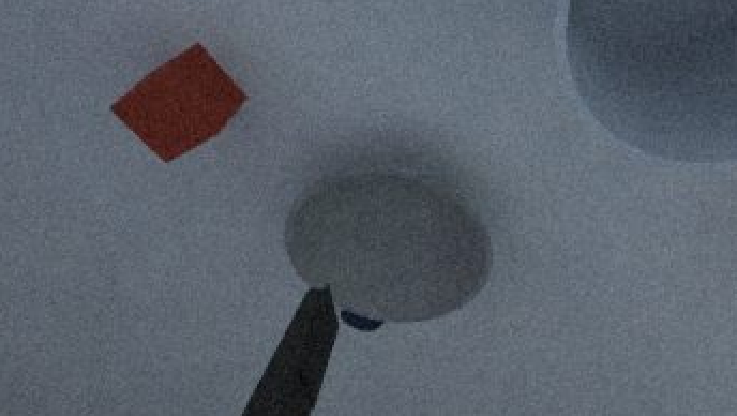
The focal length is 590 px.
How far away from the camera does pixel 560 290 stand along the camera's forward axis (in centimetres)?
31.6

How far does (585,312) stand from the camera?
12.69 inches

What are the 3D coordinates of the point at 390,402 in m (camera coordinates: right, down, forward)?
(0.019, 0.126, 0.410)

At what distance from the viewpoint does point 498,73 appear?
0.795 ft

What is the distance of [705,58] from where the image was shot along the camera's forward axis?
0.194 metres

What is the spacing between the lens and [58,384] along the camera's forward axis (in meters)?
0.464

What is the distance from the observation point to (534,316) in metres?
0.333

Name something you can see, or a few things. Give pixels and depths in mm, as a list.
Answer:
- block (181,104): 250 mm
- bowl (388,243): 313 mm

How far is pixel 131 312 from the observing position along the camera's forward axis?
397 millimetres

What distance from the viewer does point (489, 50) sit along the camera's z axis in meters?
0.236

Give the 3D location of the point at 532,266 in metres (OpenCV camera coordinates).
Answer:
(0.088, 0.032, 0.309)
